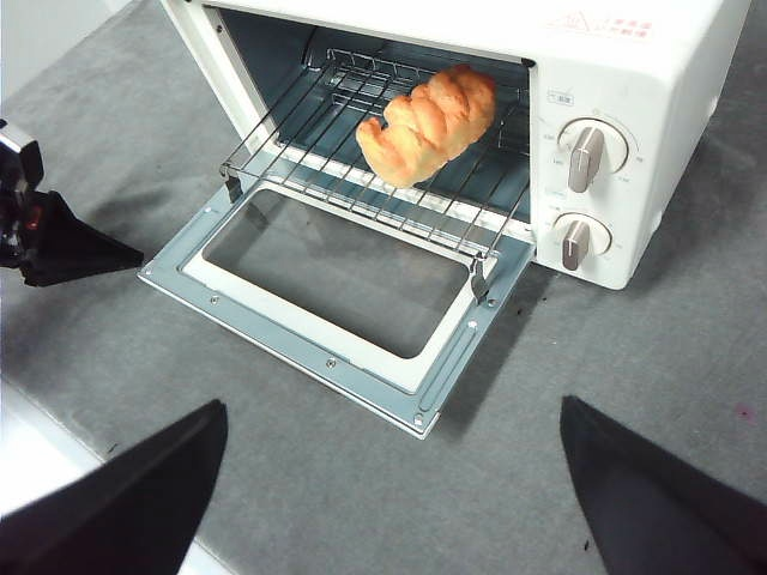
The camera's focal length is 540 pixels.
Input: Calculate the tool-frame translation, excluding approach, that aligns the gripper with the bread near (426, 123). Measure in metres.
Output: It's 0.023 metres right and 0.041 metres up.
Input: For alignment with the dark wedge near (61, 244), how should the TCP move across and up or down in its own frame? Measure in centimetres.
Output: It's 28.3 centimetres left and 6.3 centimetres down.
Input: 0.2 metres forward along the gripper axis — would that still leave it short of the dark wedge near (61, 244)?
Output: yes
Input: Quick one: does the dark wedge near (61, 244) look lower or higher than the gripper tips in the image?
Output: The dark wedge near (61, 244) is higher in the image.
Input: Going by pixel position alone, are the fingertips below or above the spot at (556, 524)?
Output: In the image, the fingertips are above the spot at (556, 524).
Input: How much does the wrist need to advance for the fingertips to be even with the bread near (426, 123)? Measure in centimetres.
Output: Approx. 29.0 centimetres.
